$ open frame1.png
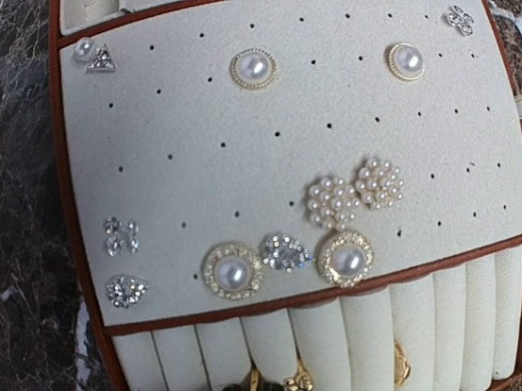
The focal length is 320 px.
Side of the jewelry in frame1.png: right.
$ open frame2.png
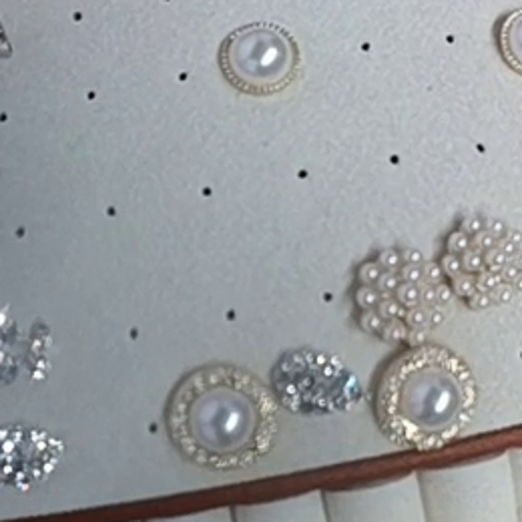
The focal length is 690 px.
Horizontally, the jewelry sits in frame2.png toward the right.
